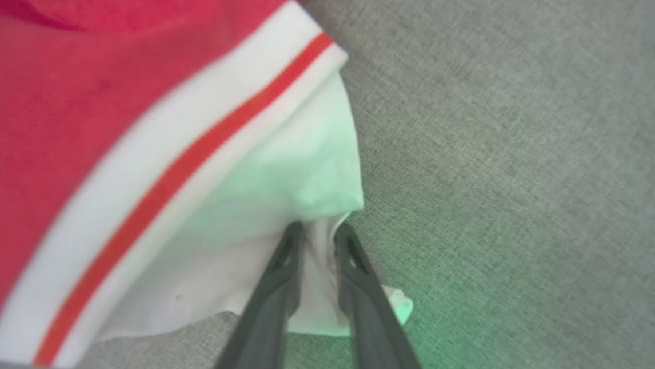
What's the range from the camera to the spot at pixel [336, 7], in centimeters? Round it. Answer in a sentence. From the viewpoint of this photo, the spot at pixel [336, 7] is 10 centimeters away.
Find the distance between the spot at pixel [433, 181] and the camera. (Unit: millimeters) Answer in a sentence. From where the picture was taken, the spot at pixel [433, 181] is about 100 millimeters away.
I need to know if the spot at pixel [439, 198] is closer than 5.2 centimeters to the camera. no
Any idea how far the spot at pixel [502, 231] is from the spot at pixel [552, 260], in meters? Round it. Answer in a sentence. A straight line from the spot at pixel [502, 231] to the spot at pixel [552, 260] would be 0.02 meters long.
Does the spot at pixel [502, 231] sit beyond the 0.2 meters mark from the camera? no
